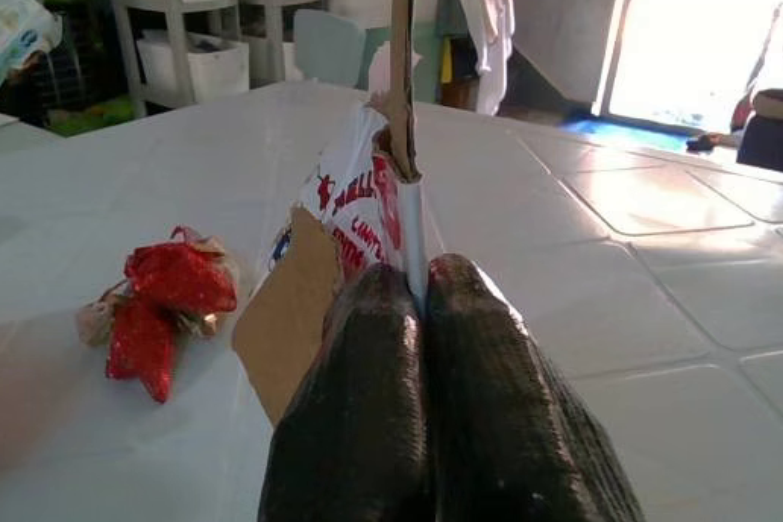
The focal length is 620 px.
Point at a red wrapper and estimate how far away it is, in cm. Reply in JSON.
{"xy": [143, 330], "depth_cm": 26.2}
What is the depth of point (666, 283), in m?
0.36
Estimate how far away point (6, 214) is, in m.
0.41
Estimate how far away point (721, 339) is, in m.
0.31
